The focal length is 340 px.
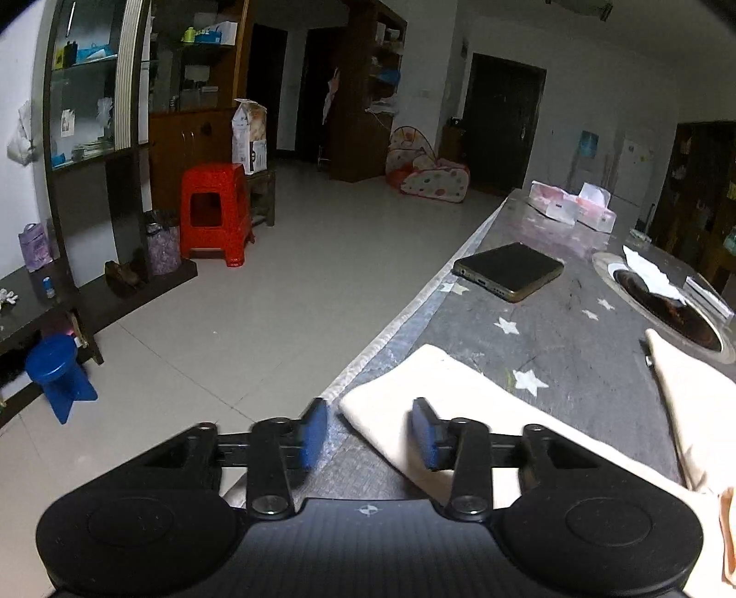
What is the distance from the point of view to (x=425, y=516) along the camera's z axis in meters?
0.057

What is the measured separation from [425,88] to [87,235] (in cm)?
379.6

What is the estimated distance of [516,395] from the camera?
0.195 metres

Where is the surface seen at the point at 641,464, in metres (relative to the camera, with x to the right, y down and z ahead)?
(0.163, 0.084, 0.143)

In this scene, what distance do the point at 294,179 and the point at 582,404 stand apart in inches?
147.44

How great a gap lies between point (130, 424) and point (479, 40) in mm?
5361

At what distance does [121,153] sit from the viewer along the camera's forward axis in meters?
0.909

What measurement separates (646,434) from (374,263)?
1.762m

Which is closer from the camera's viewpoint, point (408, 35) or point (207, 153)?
point (207, 153)

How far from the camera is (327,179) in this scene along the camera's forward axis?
11.567 feet

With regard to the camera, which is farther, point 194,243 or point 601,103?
point 601,103

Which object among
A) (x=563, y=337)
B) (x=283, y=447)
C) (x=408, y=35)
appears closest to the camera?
(x=283, y=447)

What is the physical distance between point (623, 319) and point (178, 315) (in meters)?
1.474

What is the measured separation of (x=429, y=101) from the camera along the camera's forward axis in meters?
3.400

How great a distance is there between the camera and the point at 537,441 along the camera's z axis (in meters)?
0.080

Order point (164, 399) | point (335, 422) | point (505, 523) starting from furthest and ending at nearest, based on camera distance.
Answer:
point (164, 399), point (335, 422), point (505, 523)

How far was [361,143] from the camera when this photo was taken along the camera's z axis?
339.7 cm

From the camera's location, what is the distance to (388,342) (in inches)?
8.83

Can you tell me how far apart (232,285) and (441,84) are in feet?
11.424

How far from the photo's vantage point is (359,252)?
197.9 centimetres

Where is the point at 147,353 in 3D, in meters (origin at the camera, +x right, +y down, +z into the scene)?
(-0.833, 0.109, 1.083)

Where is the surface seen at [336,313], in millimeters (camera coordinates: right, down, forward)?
(-145, -46, 1445)

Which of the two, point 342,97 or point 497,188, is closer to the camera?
point 342,97
